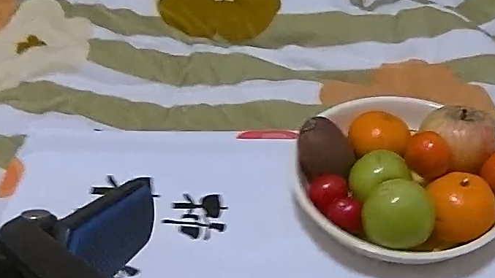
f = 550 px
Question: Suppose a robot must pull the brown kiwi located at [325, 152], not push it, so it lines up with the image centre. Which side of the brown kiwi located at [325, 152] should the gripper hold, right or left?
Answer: left

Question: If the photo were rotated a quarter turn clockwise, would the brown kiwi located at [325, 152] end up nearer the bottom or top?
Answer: bottom

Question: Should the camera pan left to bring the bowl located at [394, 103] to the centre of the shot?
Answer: no

